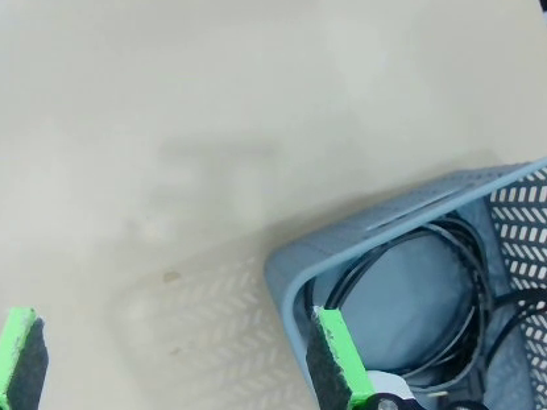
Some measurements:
1. Give me the range from the camera to the surface at column 193, row 198.
A) 127.0in
B) 28.9in
C) 60.5in
D) 13.8in
D
2. camera to the surface at column 177, row 231 distance pls
A) 42.5in
B) 24.2in
C) 13.8in
C
3. What's the depth of the surface at column 57, row 343 in this frame?
A) 13.6in
B) 29.9in
A
